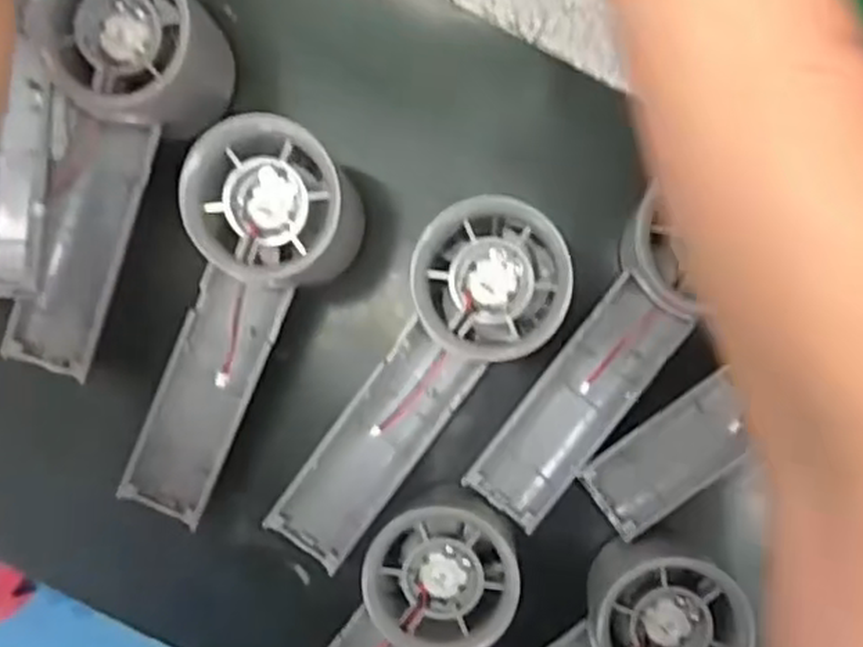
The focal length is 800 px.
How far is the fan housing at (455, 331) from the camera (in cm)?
30.8
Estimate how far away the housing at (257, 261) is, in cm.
31.6
